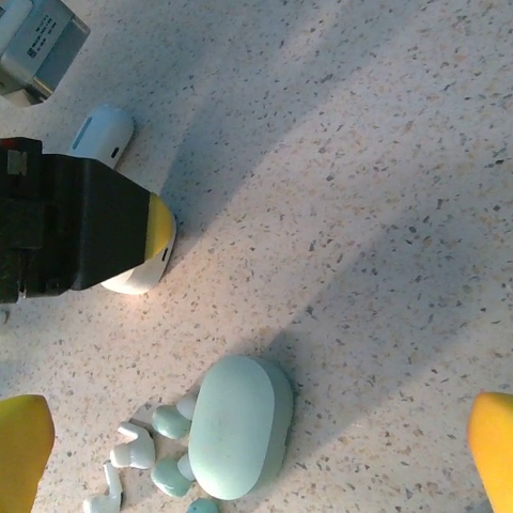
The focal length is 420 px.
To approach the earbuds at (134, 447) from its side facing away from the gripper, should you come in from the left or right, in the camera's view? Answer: left
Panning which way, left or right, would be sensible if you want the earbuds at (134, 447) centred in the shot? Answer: left
